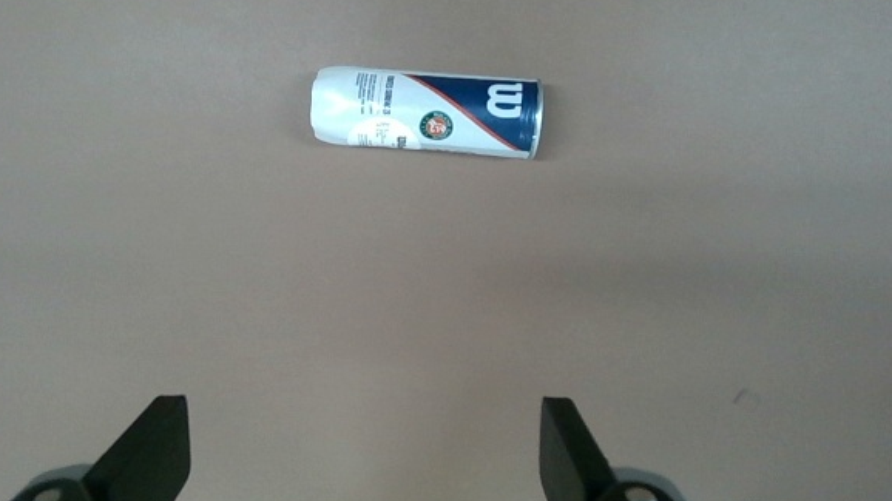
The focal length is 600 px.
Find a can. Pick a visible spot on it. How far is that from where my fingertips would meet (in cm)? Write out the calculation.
Where the fingertips would meet: pixel (365, 431), depth ≈ 16.4 cm
Can: pixel (364, 107), depth ≈ 54.2 cm
Ahead = object depth - fingertip depth = 54.2 - 16.4 = 37.8 cm
Right of the fingertips ≈ -2.4 cm
Down from the fingertips ≈ -15.1 cm
Total distance = √(ahead² + right² + down²) = √(37.8² + (-2.4)² + (-15.1)²) = 40.8 cm
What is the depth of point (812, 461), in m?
0.639
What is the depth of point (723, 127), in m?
0.592
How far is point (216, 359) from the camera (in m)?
0.669
